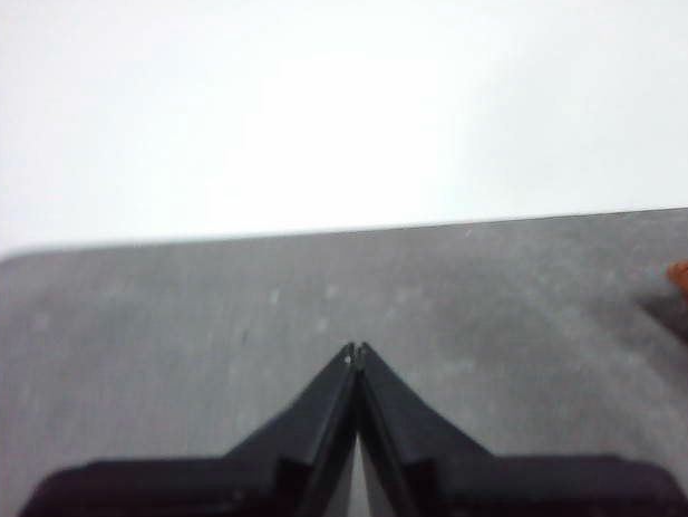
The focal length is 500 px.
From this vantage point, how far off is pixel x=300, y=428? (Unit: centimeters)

approx. 8.8 centimeters

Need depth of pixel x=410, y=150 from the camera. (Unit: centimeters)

approx. 72.3 centimeters

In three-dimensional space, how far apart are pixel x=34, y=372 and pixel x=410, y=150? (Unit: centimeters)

approx. 52.3 centimeters

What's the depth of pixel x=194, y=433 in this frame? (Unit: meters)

approx. 0.394 meters

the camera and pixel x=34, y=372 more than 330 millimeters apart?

yes

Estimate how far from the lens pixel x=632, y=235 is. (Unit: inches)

approx. 28.9 inches

